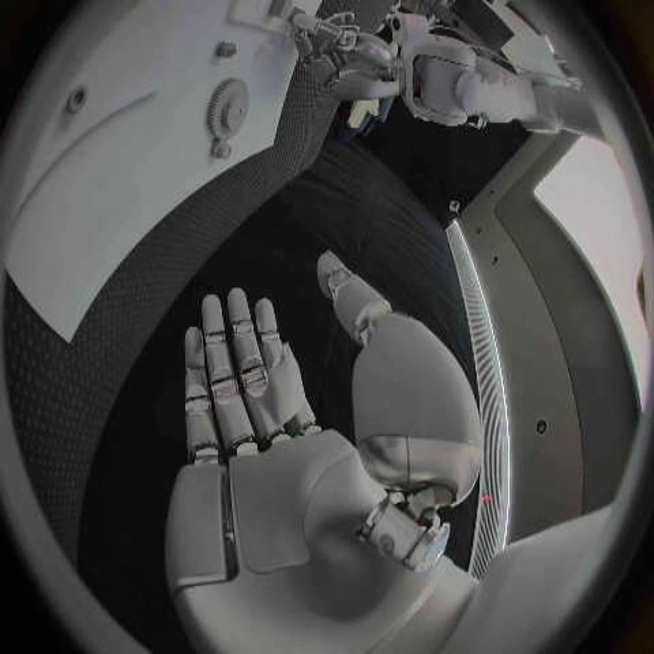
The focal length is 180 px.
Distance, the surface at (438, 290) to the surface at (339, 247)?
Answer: Just about 71.7 cm.
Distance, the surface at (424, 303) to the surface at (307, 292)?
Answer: Just about 70.0 cm.
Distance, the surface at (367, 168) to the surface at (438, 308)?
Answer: Just about 97.3 cm.
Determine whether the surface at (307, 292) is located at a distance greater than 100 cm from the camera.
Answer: no
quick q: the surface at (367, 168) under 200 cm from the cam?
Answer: yes
